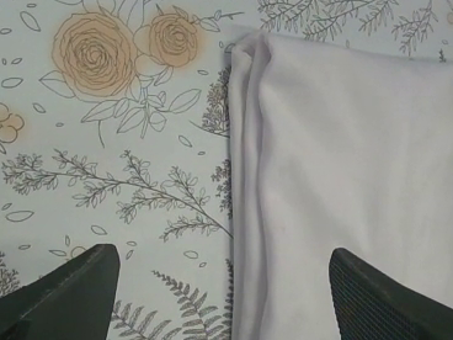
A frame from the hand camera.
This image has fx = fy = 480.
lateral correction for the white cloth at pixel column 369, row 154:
right
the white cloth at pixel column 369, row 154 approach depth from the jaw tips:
13.0 centimeters
